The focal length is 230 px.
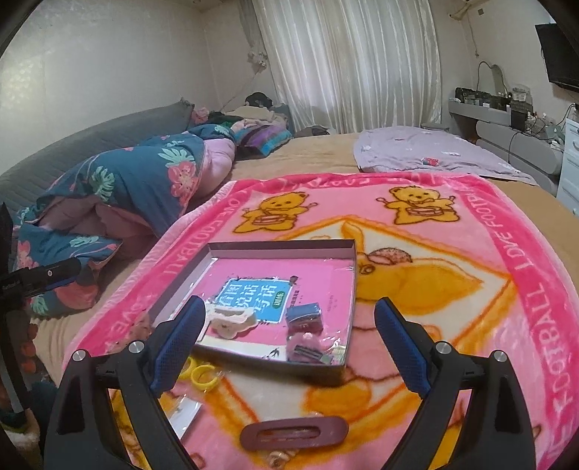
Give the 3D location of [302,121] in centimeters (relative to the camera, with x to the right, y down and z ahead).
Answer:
(16.1, -138.4, 254.0)

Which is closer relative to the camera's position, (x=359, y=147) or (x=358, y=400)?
(x=358, y=400)

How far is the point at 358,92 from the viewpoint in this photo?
2157 mm

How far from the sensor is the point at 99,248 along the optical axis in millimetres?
460

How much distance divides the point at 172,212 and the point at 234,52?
9.115 ft

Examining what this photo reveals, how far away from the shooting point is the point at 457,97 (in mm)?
1822

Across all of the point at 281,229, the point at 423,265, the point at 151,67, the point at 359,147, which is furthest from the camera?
the point at 151,67

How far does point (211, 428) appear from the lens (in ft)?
0.566

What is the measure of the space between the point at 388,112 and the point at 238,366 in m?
2.820

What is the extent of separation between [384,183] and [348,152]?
0.482m

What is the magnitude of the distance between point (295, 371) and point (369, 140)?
125.9cm

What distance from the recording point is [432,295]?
27.7 cm

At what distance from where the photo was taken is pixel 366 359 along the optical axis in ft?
0.750

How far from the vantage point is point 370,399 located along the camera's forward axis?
0.602 ft

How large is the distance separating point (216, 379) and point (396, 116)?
9.465 ft

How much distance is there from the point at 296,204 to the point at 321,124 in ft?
7.555

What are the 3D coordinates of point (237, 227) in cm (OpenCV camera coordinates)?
(-13.4, -2.0, 57.7)

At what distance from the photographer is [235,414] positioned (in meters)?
0.189

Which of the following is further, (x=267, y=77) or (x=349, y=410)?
(x=267, y=77)

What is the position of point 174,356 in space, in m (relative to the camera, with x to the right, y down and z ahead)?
(-0.046, 0.048, 0.074)

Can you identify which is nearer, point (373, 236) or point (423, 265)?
point (423, 265)

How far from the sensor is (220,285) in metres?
0.396

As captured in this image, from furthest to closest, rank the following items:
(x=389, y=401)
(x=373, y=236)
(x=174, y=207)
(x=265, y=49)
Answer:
(x=265, y=49) → (x=174, y=207) → (x=373, y=236) → (x=389, y=401)
